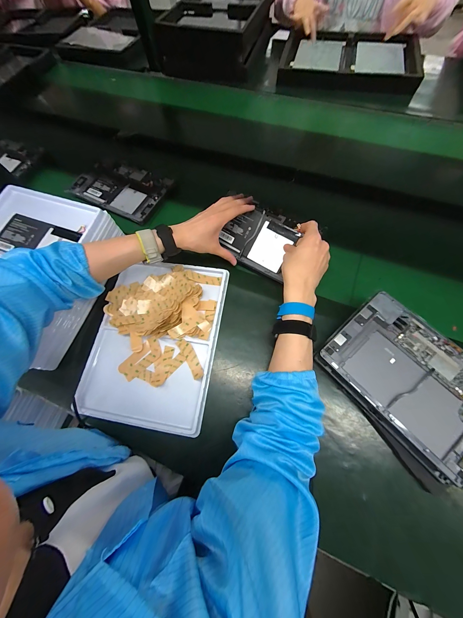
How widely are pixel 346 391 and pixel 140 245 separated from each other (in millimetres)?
435

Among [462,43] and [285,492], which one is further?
[462,43]

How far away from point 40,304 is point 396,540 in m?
0.614

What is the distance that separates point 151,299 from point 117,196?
330 mm

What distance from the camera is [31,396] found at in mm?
502

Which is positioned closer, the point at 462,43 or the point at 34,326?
the point at 34,326

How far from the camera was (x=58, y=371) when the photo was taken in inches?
17.86

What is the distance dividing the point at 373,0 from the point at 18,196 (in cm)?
126.5

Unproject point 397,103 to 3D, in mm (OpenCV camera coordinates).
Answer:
(514, -637, 692)

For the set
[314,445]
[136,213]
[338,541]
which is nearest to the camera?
[314,445]

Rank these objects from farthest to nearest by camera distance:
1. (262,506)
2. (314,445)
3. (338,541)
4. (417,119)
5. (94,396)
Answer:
1. (417,119)
2. (94,396)
3. (338,541)
4. (314,445)
5. (262,506)

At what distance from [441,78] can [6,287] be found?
1.362 m

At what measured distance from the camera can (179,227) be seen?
42.1 cm

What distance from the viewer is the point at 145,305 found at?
458 millimetres

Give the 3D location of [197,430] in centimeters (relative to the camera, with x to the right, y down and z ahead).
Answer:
(-6.0, 21.2, 39.1)

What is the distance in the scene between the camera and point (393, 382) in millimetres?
360

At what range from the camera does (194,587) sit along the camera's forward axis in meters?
0.164

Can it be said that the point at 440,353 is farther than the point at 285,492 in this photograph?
Yes

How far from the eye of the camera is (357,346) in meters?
0.382

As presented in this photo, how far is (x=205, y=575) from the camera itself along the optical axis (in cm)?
17.4

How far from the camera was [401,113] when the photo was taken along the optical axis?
0.695m

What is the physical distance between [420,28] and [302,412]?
129.6 centimetres

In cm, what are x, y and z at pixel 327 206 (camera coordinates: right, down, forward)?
(24.7, -26.4, 57.6)
